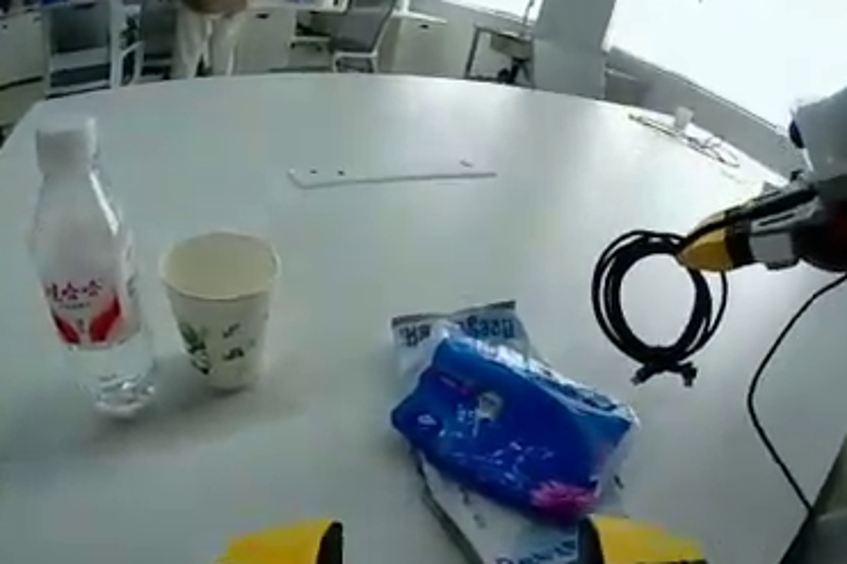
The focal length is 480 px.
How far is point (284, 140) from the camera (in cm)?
62.3
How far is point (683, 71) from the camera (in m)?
2.400
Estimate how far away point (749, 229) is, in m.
0.289
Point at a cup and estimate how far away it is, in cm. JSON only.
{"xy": [215, 277], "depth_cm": 27.9}
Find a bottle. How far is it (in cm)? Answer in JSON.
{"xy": [78, 236], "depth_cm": 17.1}
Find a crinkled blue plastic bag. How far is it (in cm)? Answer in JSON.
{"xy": [496, 419], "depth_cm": 28.5}
